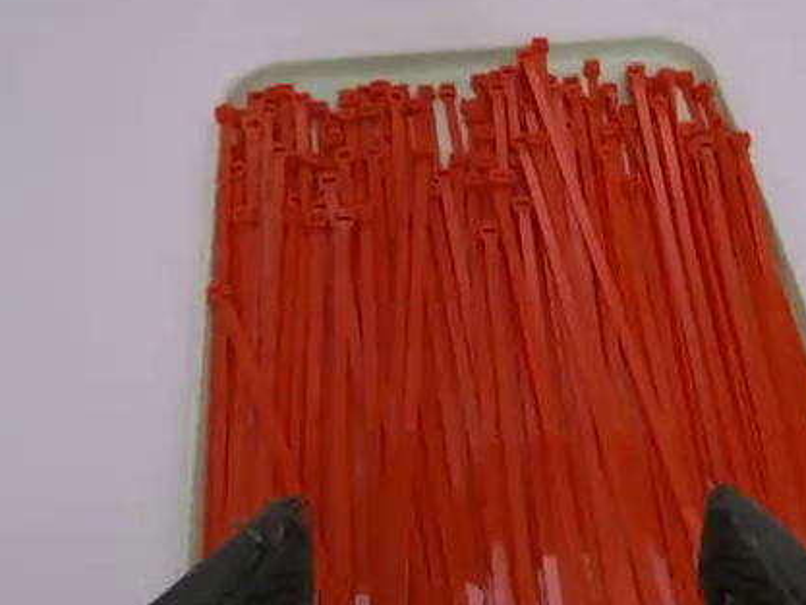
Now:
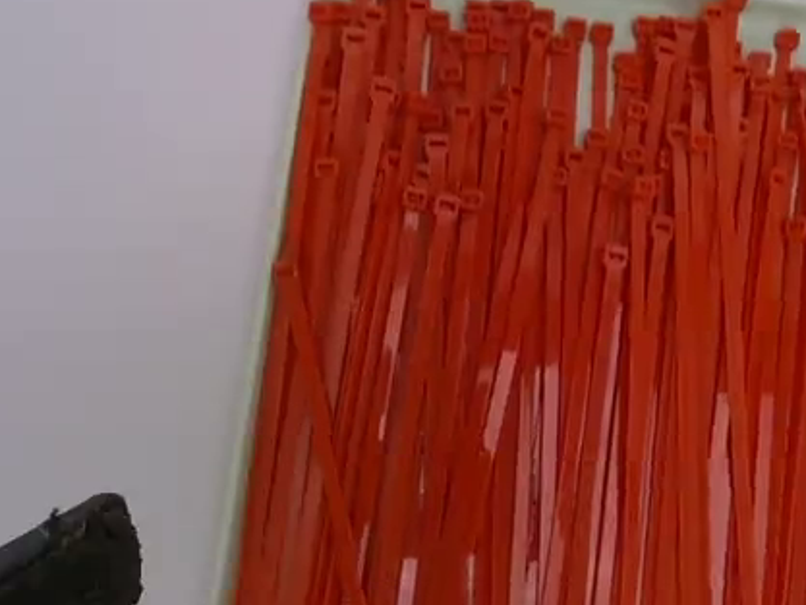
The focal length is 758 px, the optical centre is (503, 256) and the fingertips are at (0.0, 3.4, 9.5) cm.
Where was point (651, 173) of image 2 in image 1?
[504, 169]
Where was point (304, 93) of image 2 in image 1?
[219, 171]
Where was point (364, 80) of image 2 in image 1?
[265, 150]
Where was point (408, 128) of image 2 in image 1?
[305, 176]
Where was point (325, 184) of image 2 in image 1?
[243, 224]
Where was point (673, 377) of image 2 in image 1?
[557, 298]
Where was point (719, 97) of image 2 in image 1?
[545, 109]
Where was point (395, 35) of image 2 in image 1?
[285, 120]
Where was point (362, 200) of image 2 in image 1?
[274, 228]
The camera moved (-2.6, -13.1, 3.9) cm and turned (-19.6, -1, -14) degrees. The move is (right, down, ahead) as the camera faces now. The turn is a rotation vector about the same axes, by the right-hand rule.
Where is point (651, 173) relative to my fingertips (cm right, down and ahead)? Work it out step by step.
Match in image 1: (504, 169)
Lens distortion: small
With the camera's turn undone = (504, 169) rotated by (19.6, 1, 14) degrees = (575, -108)
Parallax in y = -108 - 173 = -281 px
Pixels from centre = -108 - 256 = -364 px
Depth = (focal length * move down - pixels from centre * move ahead) / parallax = (758 * (-13.1) - (-364) * 3.9) / (-281) = (-9929.8 - (-1419.6)) / (-281) = -8510.2 / (-281) = 30.3 cm
Right of the camera = (x - centre x) * depth / focal length = (651 - 503) * 30.3 / 758 = 5.9 cm
Down from the camera = (y - centre y) * depth / focal length = (173 - 256) * 30.3 / 758 = -3.3 cm
Offset = (right, down, depth) - fingertips = (5.9, -3.3, 30.3) - (0.0, 3.4, 9.5) = (5.9, -6.7, 20.8) cm
If I closed now, would that point be between the fingertips? no
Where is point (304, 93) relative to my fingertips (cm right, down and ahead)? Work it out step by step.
Match in image 1: (219, 171)
Lens distortion: small
With the camera's turn undone = (219, 171) rotated by (19.6, 1, 14) degrees = (267, -186)
Parallax in y = -186 - 93 = -279 px
Pixels from centre = -186 - 256 = -442 px
Depth = (focal length * move down - pixels from centre * move ahead) / parallax = (758 * (-13.1) - (-442) * 3.9) / (-279) = (-9929.8 - (-1723.8)) / (-279) = -8206 / (-279) = 29.4 cm
Right of the camera = (x - centre x) * depth / focal length = (304 - 503) * 29.4 / 758 = -7.7 cm
Down from the camera = (y - centre y) * depth / focal length = (93 - 256) * 29.4 / 758 = -6.3 cm
Offset = (right, down, depth) - fingertips = (-7.7, -6.3, 29.4) - (0.0, 3.4, 9.5) = (-7.7, -9.7, 19.9) cm
If I closed now, would that point be between the fingertips? no
